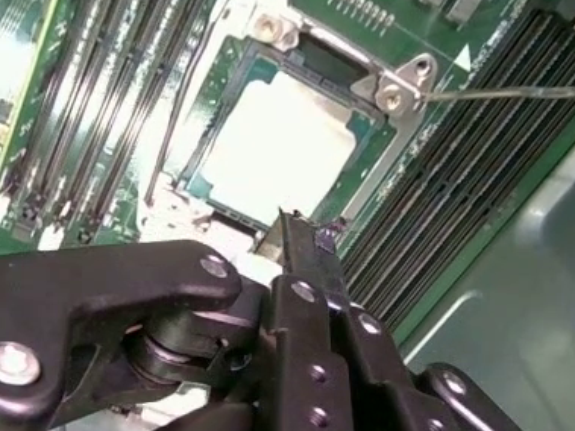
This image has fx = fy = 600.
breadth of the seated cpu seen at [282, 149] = 4.1 cm
